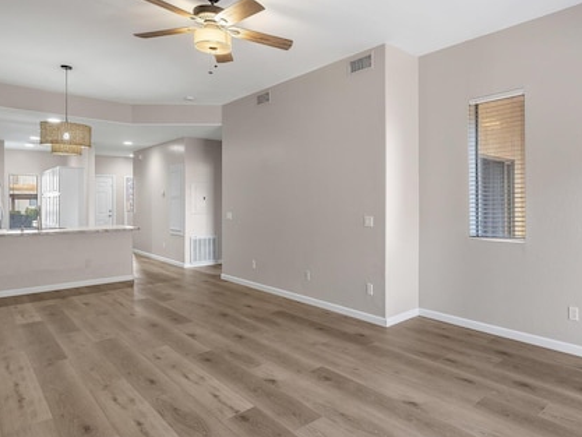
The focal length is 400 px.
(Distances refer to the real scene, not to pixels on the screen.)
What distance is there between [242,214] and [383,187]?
3.10 metres

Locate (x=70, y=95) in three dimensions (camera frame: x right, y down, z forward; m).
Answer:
(-3.51, -2.02, 7.07)

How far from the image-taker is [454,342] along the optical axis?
148 inches

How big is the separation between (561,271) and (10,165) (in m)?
13.1

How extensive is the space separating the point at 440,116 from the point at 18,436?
4419 mm

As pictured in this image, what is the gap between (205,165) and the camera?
912cm

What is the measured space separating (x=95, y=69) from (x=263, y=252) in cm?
334

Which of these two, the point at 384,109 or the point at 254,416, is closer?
the point at 254,416

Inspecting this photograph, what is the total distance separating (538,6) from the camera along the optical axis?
3.20m

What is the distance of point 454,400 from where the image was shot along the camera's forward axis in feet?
8.85

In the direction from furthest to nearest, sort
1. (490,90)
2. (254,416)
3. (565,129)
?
(490,90) > (565,129) > (254,416)

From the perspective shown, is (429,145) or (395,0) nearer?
(395,0)

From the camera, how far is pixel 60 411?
2929mm

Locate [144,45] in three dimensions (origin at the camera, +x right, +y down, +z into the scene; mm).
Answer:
(-1603, -1954, 4724)

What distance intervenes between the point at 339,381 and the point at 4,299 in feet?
17.9

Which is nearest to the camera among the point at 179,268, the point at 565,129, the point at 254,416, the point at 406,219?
the point at 254,416

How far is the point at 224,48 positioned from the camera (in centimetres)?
340

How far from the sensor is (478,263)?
401cm

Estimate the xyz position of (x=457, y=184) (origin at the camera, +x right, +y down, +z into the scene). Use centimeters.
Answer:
(186, -37, 420)

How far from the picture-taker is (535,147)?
3.48m

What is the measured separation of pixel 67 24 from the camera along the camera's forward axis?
4.25 m

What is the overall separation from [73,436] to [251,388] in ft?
3.54

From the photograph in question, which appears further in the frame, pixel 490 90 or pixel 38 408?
pixel 490 90
